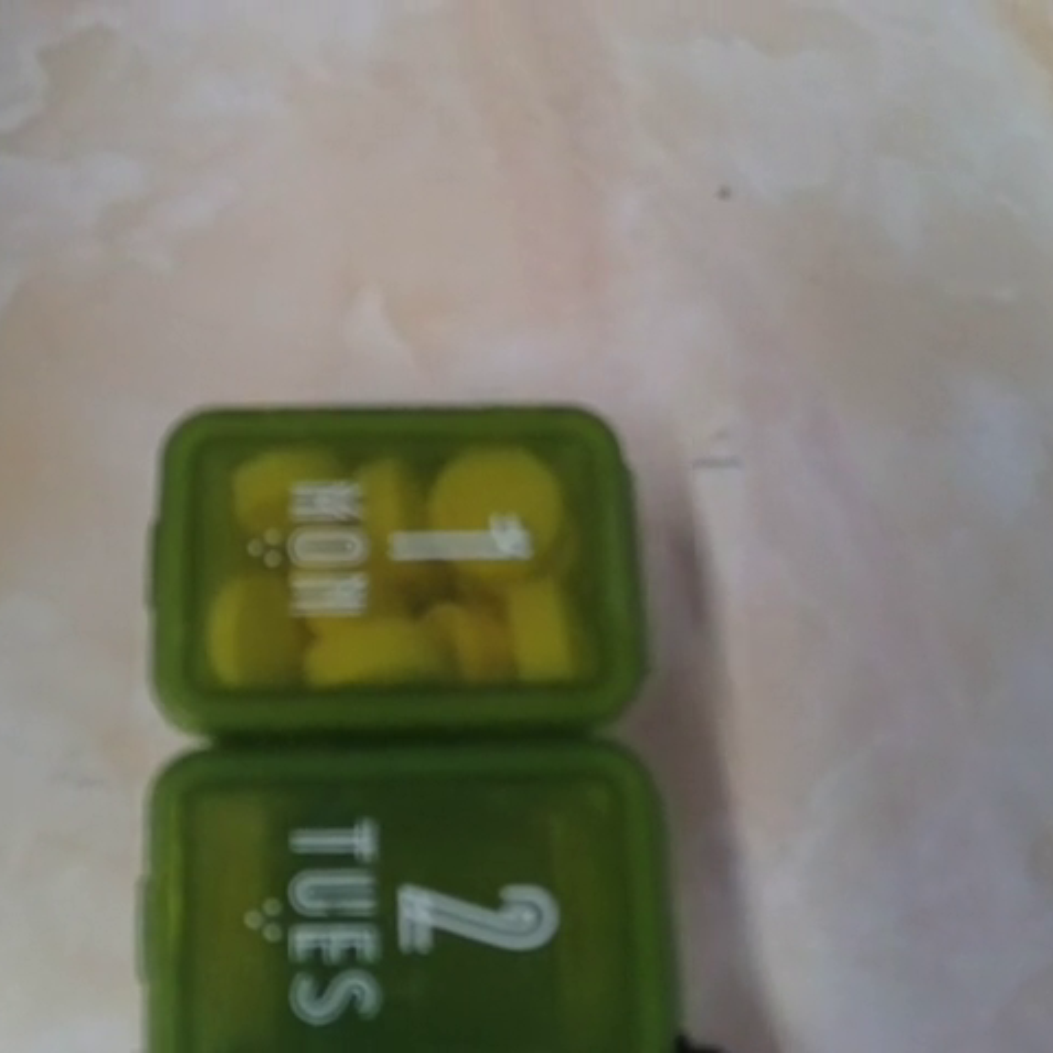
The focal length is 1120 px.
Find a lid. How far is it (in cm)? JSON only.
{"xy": [423, 898], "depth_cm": 8.1}
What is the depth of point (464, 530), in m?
0.093
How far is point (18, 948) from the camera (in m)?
0.102
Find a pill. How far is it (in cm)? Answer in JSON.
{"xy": [251, 634], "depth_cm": 8.9}
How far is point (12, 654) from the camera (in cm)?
11.1
